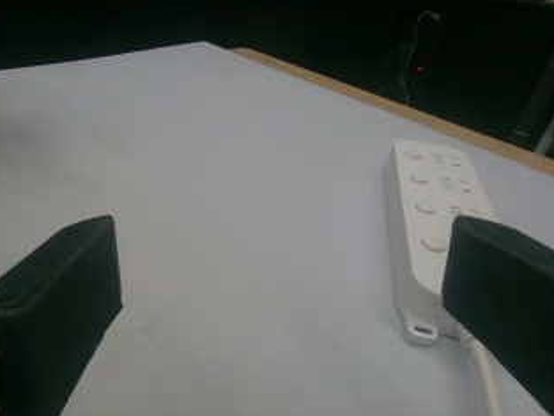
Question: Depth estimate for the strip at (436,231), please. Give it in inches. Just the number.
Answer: 10.5

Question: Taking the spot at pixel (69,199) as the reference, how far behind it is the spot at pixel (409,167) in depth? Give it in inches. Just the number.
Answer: 1.7

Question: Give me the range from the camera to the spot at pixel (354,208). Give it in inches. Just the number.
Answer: 13.1

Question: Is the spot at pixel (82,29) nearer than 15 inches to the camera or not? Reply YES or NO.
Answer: NO

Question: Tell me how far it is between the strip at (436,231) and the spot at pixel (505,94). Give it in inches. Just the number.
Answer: 70.0

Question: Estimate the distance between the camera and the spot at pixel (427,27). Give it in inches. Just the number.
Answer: 77.9

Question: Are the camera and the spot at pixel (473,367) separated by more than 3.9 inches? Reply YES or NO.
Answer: YES

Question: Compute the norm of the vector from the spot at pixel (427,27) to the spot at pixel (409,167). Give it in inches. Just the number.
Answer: 77.1

